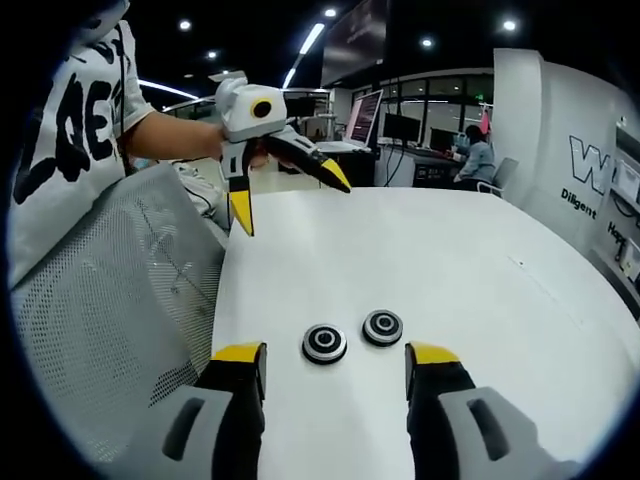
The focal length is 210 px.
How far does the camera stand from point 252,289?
26.5 centimetres

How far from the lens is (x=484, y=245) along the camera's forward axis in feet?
1.29

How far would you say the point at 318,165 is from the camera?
0.688ft

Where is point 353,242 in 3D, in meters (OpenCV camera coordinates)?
(0.042, -0.006, 0.375)

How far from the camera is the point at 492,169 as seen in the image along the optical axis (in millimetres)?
1519

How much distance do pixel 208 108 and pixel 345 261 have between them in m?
5.42

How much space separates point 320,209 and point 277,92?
1.042ft

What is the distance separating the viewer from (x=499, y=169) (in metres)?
1.55

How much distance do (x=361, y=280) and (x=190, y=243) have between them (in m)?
0.26

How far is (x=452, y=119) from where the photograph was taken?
8.894 ft

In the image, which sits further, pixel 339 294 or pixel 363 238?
pixel 363 238

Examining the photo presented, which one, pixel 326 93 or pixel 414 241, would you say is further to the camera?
pixel 326 93

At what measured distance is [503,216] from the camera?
57.7 cm

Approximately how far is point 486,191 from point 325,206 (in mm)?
1877

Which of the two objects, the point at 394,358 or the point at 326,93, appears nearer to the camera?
the point at 394,358

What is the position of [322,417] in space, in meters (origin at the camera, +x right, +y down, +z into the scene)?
(-0.006, 0.146, 0.136)

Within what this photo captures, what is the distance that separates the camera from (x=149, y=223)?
187 mm

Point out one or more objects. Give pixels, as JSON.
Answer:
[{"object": "mesh chair", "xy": [120, 299]}]
